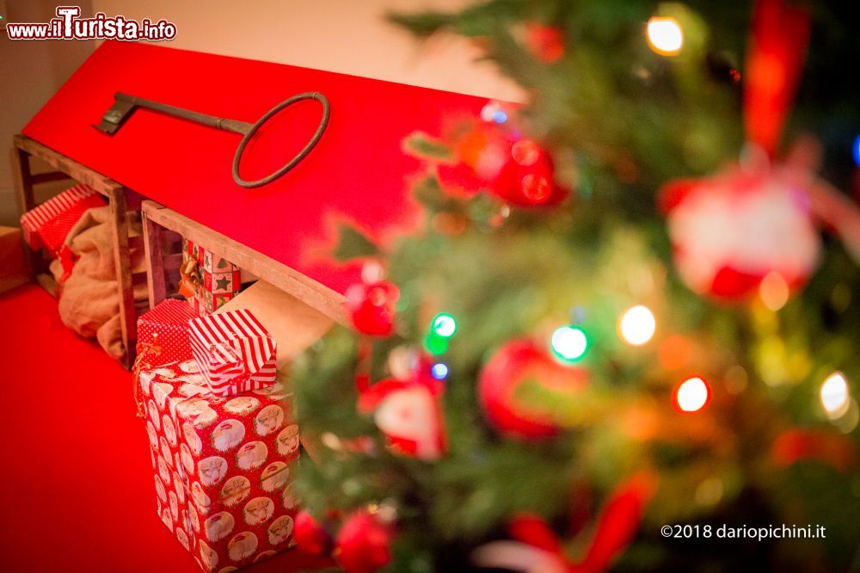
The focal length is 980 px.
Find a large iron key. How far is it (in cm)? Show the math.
Location: (222, 124)
Edge pixels: (105, 112), (318, 139)
Size in pixels = sqrt((318 - 105)^2 + (139 - 112)^2) = 215 px
Real size: about 37.7 cm
Distance from the camera = focal length * real size / size in pixels = 980 * 37.7 / 215 = 171.8 cm
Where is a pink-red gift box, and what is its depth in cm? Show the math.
Location: (166, 331)
Edge pixels: (156, 364), (175, 299)
Size in pixels = sqrt((175 - 156)^2 + (364 - 299)^2) = 68 px
Real size: about 10.5 cm
Distance from the camera = focal length * real size / size in pixels = 980 * 10.5 / 68 = 151.3 cm
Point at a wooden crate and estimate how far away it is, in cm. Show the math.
Location: (118, 224)
Edge pixels: (21, 135), (133, 360)
Size in pixels = sqrt((133 - 21)^2 + (360 - 135)^2) = 251 px
Real size: about 45.4 cm
Distance from the camera = focal length * real size / size in pixels = 980 * 45.4 / 251 = 177.3 cm
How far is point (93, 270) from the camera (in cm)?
184.2
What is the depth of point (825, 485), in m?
0.686
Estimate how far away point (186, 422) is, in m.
1.234
